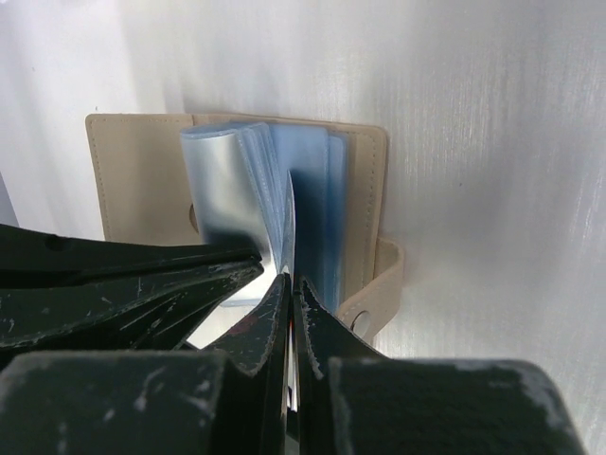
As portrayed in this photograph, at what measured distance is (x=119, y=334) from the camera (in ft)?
0.51

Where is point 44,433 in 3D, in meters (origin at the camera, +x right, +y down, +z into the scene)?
(-0.021, 0.016, 0.029)

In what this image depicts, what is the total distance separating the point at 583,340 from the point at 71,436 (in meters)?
0.13

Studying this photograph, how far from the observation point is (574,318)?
0.11 m

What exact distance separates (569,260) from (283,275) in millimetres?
90

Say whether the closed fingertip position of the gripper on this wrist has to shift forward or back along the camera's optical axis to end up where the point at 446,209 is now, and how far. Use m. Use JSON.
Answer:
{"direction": "back", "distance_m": 0.026}

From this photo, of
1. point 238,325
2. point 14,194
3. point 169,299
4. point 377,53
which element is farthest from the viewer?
point 14,194

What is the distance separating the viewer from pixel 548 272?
0.11 meters

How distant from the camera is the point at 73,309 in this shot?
126mm

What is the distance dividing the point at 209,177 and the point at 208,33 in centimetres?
7.0

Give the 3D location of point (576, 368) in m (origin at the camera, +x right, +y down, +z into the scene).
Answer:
(0.083, 0.042, 0.111)

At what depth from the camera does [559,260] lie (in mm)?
106

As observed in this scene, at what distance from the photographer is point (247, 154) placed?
157mm

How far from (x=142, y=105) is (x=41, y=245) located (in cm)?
12.8

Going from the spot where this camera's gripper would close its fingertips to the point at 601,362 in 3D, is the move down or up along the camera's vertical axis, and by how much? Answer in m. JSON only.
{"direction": "down", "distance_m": 0.018}

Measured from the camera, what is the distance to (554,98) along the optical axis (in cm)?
9.5

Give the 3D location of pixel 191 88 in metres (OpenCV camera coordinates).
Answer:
(-0.058, -0.074, 0.194)

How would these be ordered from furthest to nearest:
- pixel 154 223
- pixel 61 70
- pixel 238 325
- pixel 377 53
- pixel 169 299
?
pixel 61 70
pixel 154 223
pixel 169 299
pixel 377 53
pixel 238 325

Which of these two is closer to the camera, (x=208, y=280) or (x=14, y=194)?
(x=208, y=280)

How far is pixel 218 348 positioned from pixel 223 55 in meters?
0.14

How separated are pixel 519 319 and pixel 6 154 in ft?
2.07

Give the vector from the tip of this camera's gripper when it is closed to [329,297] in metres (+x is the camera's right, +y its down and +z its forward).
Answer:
(0.016, 0.009, 0.014)

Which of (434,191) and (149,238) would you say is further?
(149,238)

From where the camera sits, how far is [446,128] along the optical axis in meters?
0.12

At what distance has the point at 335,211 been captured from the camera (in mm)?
148

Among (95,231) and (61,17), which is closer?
(61,17)

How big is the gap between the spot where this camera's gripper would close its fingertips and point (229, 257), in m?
0.04
